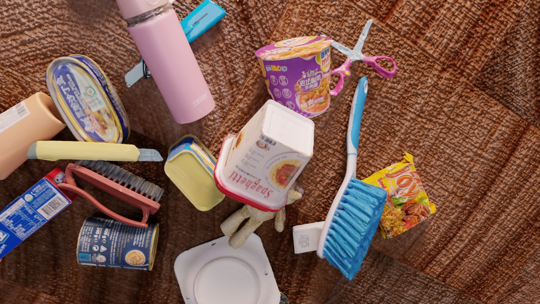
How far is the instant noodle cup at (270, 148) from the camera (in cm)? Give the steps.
Edges: (288, 108), (241, 201)
Physical size ≈ 14.7 cm
Size in the image = √((288 - 241)² + (201 - 108)²) = 104 px
Focal length ≈ 390 px
Distance = focal length · physical size / size in the image = 390 · 14.7 / 104 = 55.1 cm
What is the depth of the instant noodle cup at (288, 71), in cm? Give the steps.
Edges: (308, 36), (308, 117)
Physical size ≈ 11.8 cm
Size in the image = 117 - 36 = 81 px
Distance = focal length · physical size / size in the image = 390 · 11.8 / 81 = 56.8 cm
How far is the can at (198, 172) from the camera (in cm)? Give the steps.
Edges: (171, 144), (221, 201)
Physical size ≈ 11.5 cm
Size in the image = √((221 - 171)² + (201 - 144)²) = 76 px
Distance = focal length · physical size / size in the image = 390 · 11.5 / 76 = 59.0 cm
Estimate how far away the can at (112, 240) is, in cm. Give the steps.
Edges: (77, 239), (156, 248)
Physical size ≈ 12.5 cm
Size in the image = √((156 - 77)² + (248 - 239)²) = 80 px
Distance = focal length · physical size / size in the image = 390 · 12.5 / 80 = 60.9 cm
